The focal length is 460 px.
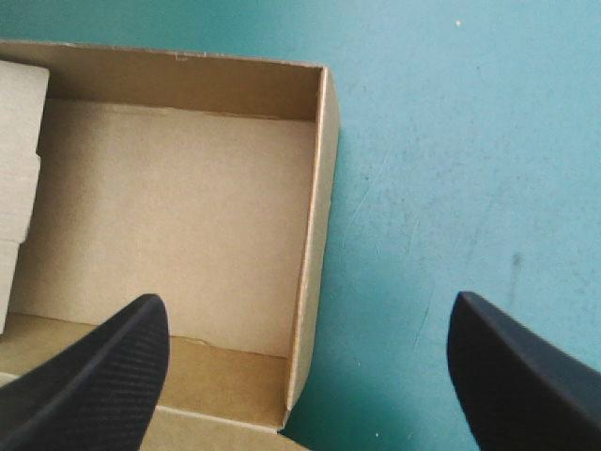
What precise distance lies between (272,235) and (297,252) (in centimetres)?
2.3

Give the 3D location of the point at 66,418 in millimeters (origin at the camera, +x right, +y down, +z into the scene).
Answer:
(-37, 34, 74)

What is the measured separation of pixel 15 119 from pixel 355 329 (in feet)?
0.861

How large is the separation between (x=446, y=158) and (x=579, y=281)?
122mm

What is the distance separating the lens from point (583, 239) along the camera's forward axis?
0.323 meters

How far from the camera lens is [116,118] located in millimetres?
378

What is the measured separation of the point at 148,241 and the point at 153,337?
0.262 metres

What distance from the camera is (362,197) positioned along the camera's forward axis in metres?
0.346

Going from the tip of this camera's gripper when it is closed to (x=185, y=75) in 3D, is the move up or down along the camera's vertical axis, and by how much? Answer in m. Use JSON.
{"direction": "up", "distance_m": 0.112}

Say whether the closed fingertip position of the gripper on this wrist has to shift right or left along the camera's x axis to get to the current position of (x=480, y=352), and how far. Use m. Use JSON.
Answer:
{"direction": "right", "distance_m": 0.038}

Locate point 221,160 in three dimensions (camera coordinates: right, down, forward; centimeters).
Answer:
(-6.1, -3.4, 36.3)

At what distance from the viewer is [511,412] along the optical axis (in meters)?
0.090

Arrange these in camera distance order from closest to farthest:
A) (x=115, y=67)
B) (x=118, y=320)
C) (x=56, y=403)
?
(x=56, y=403), (x=118, y=320), (x=115, y=67)

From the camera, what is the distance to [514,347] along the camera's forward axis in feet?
0.296

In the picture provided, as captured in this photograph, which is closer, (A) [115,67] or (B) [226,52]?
(A) [115,67]

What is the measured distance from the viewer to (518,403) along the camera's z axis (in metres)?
0.087

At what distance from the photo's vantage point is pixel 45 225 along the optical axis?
1.215 feet

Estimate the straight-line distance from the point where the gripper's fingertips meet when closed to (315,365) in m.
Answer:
0.229

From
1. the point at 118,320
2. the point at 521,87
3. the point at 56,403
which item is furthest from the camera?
the point at 521,87

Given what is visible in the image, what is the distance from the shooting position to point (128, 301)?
0.354m

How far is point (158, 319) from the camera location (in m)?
0.114

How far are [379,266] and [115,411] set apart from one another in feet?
0.863

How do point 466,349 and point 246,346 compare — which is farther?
point 246,346

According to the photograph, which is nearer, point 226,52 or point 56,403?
point 56,403

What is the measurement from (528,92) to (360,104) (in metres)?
0.122

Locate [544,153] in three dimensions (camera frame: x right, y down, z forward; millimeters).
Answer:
(175, -36, 335)

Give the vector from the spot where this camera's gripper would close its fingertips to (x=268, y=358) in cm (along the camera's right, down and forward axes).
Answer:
(-2.3, 7.8, 20.9)
